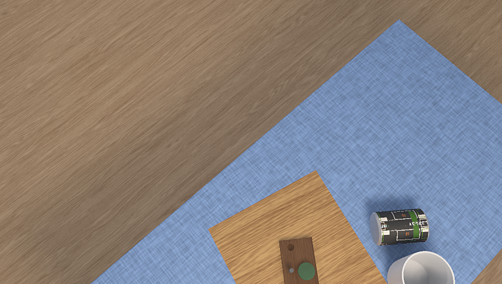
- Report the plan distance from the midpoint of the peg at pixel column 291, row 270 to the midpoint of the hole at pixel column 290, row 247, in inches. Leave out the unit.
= 2.0
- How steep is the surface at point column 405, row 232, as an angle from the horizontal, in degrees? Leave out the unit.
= 27
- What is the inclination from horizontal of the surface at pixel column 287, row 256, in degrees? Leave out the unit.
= 0
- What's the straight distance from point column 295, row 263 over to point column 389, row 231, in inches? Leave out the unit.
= 8.4
